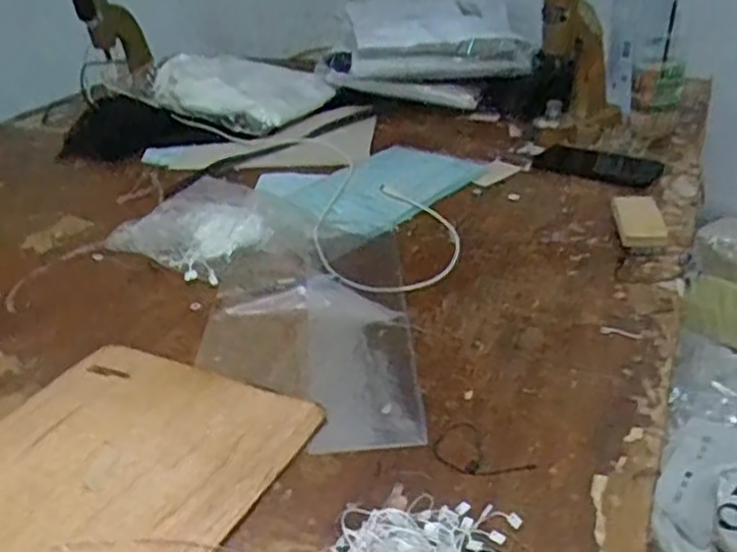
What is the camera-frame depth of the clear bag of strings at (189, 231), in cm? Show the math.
Edge pixels: (115, 251), (237, 183)
True size across the line of sight ≈ 17.3 cm
Size in pixels = √((237 - 115)² + (251 - 183)²) = 140 px
Focal length ≈ 720 px
Distance = focal length × true size / size in pixels = 720 × 17.3 / 140 = 89.0 cm
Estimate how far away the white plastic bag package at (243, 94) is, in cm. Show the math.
Edge pixels: (156, 68), (327, 102)
True size across the line of sight ≈ 31.5 cm
Size in pixels = √((327 - 156)² + (102 - 68)²) = 174 px
Distance = focal length × true size / size in pixels = 720 × 31.5 / 174 = 130.3 cm
